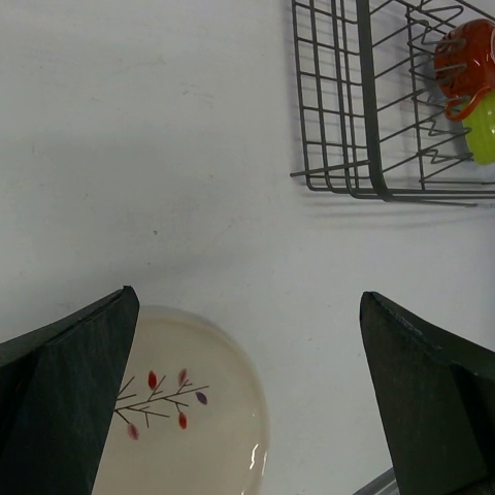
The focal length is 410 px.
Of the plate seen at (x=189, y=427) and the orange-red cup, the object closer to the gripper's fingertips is the plate.
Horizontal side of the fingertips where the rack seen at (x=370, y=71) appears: right
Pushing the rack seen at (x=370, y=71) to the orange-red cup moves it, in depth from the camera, farther
